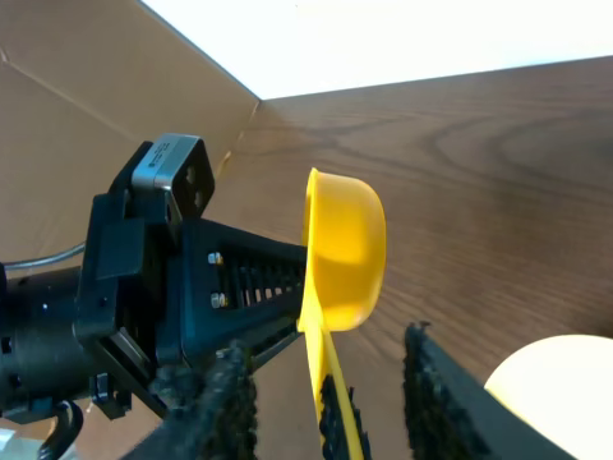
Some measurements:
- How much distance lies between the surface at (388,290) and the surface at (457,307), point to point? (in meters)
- 0.083 meters
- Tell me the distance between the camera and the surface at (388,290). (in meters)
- 0.444 meters
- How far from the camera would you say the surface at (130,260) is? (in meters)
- 0.149 meters
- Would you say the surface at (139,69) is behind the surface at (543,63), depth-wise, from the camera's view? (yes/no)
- yes
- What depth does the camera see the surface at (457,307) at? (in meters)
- 0.379 meters
